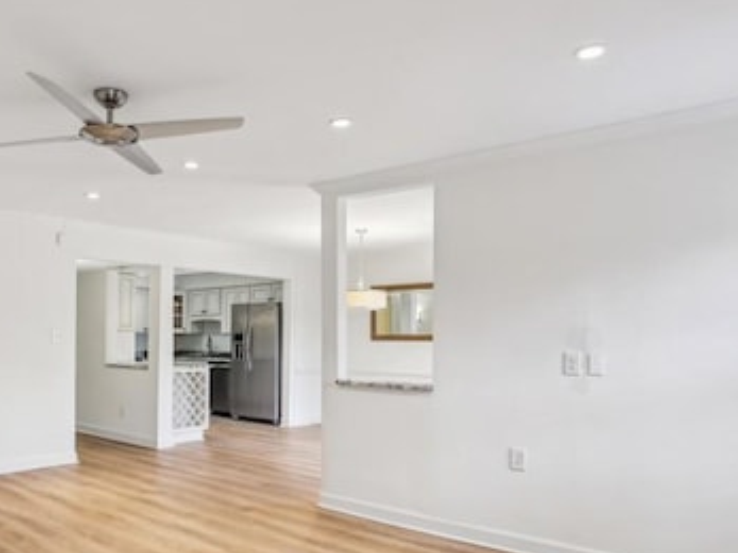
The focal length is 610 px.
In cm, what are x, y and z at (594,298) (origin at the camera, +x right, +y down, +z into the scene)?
(121, 15, 373)

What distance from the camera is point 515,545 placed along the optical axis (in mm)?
3768

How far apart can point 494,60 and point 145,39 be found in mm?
1445

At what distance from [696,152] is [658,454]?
1568mm

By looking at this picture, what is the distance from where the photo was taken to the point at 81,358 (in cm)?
752

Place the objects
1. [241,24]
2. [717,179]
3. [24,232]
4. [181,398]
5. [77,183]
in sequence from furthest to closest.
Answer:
[181,398]
[24,232]
[77,183]
[717,179]
[241,24]

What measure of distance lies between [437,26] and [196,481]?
13.6ft

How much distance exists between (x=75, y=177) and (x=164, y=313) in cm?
271

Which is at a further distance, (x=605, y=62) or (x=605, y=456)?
(x=605, y=456)

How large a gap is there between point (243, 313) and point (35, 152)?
5.49m

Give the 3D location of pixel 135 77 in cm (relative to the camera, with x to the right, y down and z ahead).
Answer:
(-106, -89, 269)

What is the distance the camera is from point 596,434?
3649 mm

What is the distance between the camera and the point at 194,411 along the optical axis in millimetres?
7329

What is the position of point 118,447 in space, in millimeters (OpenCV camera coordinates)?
(-2896, 1969, 6493)

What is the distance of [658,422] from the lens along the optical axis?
351cm

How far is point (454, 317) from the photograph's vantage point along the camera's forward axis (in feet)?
13.5

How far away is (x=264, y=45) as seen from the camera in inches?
99.6

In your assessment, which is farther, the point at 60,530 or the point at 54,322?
the point at 54,322

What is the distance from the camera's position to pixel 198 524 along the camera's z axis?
388cm

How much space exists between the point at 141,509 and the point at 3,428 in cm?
192

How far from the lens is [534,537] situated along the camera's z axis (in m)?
3.74

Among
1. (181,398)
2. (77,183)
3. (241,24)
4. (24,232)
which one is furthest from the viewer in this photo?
(181,398)

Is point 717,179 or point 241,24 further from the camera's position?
point 717,179
